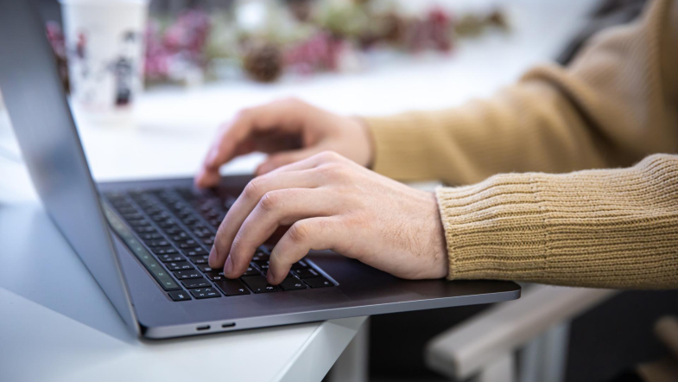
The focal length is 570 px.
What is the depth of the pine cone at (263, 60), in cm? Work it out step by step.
Opposite edges: (242, 62), (283, 62)
Real span ≈ 8.8 cm
Span in pixels = 283 - 242 = 41 px
Depth = focal length · real span / span in pixels = 570 · 8.8 / 41 = 122.3 cm
